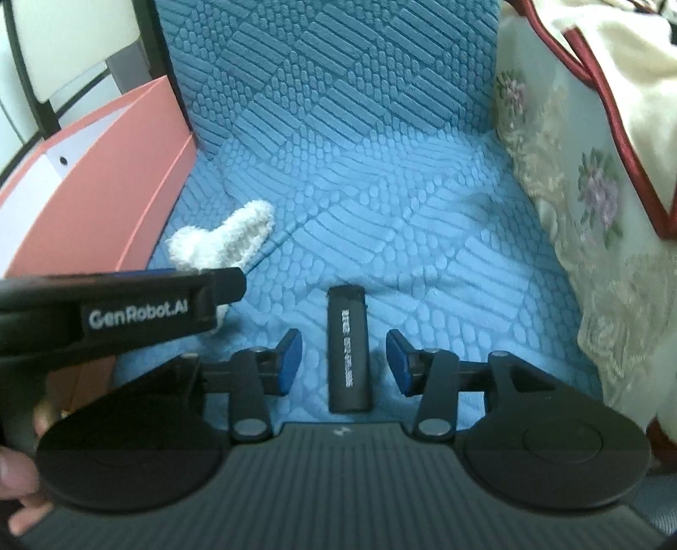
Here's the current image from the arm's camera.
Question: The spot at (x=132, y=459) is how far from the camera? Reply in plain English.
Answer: By my estimate, the spot at (x=132, y=459) is 4.0 cm from the camera.

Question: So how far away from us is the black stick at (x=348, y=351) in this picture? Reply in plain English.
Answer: From where the picture was taken, the black stick at (x=348, y=351) is about 15.3 cm away.

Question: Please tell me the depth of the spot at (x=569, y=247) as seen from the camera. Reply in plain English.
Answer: The spot at (x=569, y=247) sits 19.3 cm from the camera.

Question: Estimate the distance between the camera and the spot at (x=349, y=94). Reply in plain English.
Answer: The spot at (x=349, y=94) is at a depth of 29.8 cm.

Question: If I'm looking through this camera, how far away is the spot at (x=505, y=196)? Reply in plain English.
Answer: The spot at (x=505, y=196) has a depth from the camera of 24.9 cm.

